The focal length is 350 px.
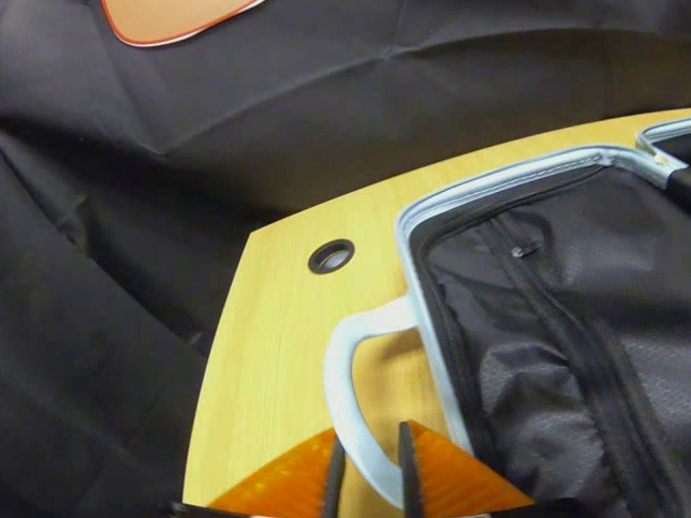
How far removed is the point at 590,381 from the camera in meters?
0.125

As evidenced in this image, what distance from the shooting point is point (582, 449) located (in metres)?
0.103

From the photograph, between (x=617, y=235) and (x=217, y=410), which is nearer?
(x=617, y=235)

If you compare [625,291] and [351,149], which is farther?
[351,149]

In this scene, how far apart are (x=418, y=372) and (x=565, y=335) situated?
0.091m

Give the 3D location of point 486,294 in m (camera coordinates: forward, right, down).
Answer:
(0.197, 0.087, 0.024)

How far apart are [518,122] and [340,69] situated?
0.255m

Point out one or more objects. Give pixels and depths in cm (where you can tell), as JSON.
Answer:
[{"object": "suitcase", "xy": [628, 345], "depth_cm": 12.7}, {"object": "pale carry handle", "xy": [343, 387]}, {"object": "tabletop", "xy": [279, 345], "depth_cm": 27.0}]

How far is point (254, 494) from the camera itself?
0.078m

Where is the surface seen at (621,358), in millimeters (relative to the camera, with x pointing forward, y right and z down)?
(124, 138, 54)

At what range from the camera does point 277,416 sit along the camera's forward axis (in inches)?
8.17

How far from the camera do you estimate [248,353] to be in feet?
0.905

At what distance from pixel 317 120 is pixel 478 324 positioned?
0.348m

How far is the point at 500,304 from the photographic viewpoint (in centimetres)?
18.8

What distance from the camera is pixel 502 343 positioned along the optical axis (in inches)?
6.34

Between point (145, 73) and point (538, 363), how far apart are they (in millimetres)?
537

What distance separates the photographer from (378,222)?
0.380 meters

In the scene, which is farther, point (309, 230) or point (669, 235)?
point (309, 230)
